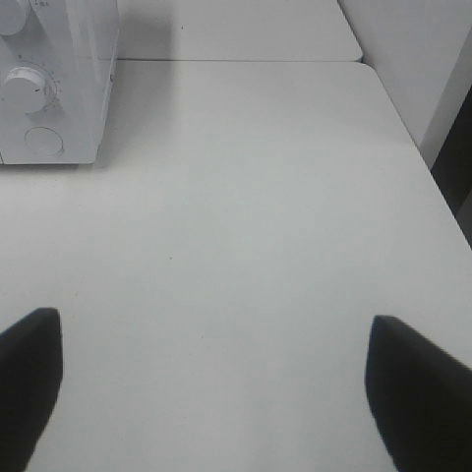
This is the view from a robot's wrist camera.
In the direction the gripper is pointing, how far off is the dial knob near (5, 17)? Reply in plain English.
About 31.6 centimeters.
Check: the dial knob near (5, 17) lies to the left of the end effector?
yes
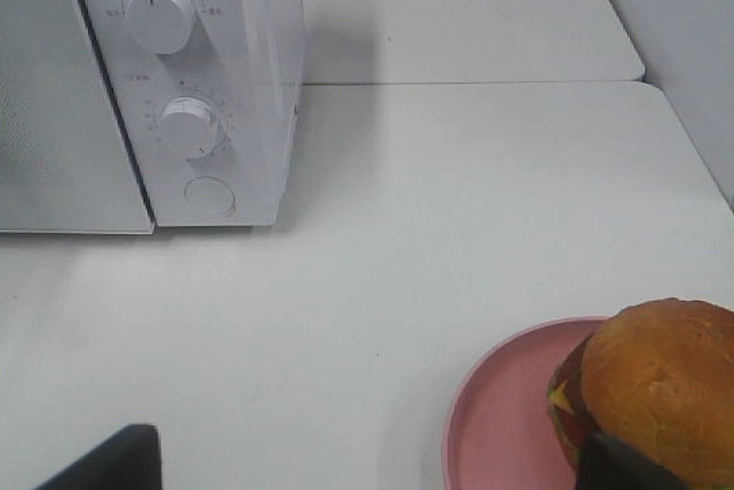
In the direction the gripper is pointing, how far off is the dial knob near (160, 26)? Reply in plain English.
About 32.7 centimeters.
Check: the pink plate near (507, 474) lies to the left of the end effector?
no
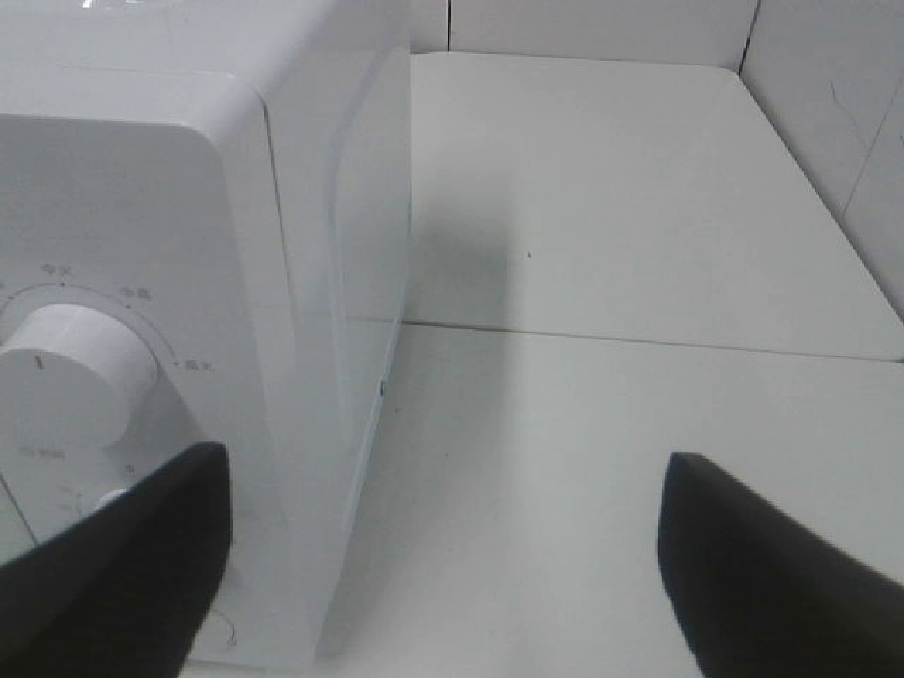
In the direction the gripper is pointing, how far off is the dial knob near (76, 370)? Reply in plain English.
About 6.0 centimeters.
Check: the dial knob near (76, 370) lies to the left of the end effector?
yes
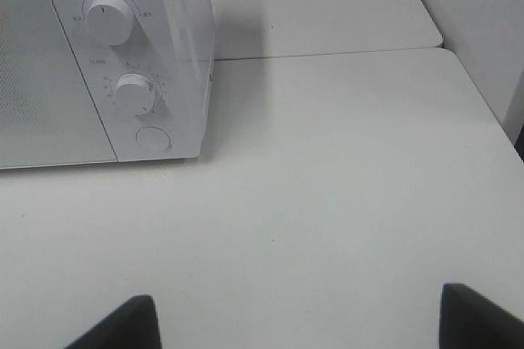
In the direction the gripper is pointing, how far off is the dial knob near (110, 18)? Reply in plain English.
About 32.0 centimeters.
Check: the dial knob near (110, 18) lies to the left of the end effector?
yes
